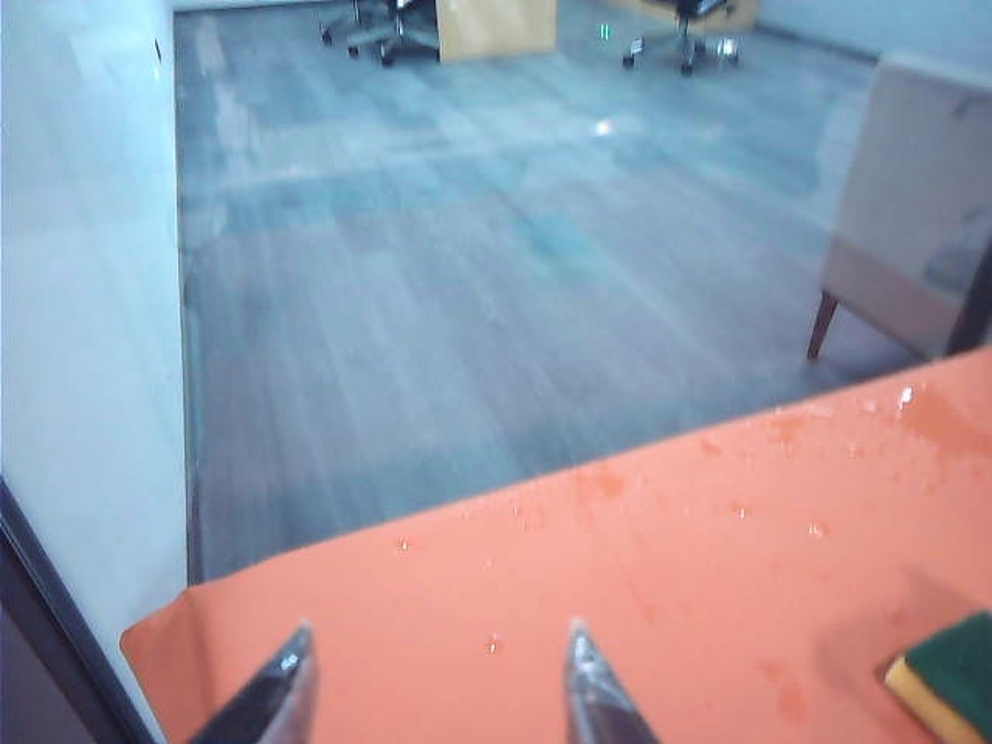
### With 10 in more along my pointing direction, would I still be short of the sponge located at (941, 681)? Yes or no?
No

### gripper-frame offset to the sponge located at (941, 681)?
Right by 9.0 in; down by 9.2 in; forward by 6.9 in

